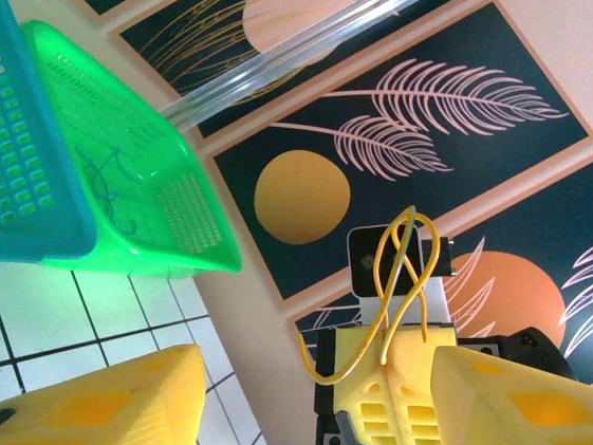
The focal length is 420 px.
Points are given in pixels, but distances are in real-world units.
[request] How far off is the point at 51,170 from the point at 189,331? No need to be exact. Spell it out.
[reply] Thirty-six centimetres.
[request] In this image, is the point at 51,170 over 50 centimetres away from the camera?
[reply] Nope.
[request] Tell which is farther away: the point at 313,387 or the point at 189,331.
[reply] The point at 313,387.
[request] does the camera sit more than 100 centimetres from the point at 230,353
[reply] Nope.
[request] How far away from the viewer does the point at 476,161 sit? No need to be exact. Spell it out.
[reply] Seventy-three centimetres.
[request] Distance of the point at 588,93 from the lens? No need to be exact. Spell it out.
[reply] Seventy-one centimetres.
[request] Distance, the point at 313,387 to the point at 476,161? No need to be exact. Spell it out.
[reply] Forty-nine centimetres.
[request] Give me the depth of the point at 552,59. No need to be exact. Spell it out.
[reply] Seventy-three centimetres.
